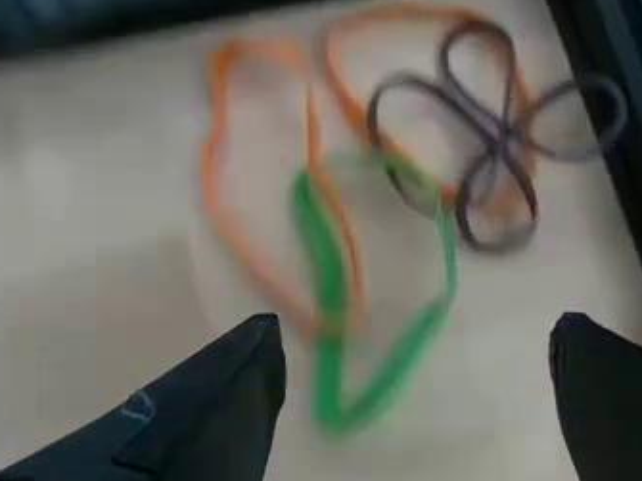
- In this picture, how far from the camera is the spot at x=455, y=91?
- About 171 millimetres.
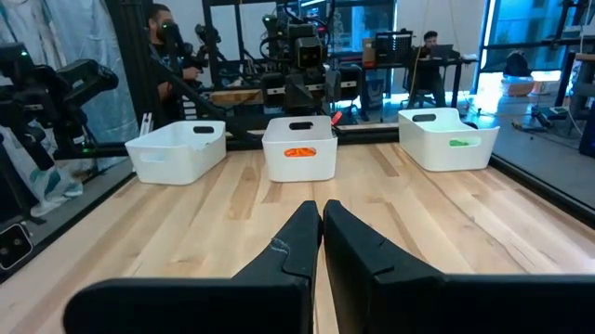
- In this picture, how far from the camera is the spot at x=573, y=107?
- About 3191 millimetres.
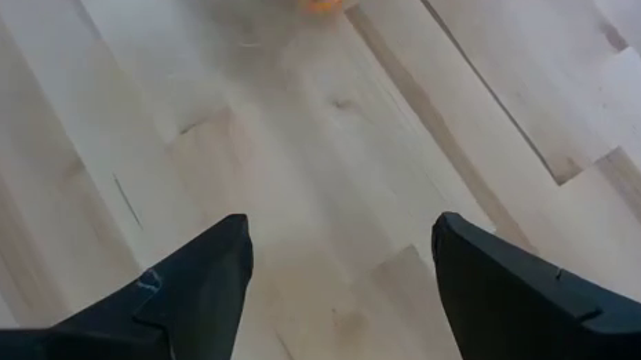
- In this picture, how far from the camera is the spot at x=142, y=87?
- About 260 millimetres.
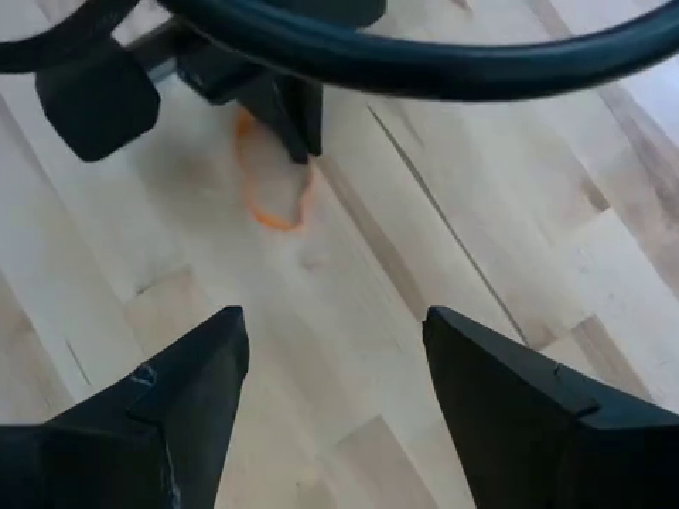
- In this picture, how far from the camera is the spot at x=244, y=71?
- About 198 millimetres.
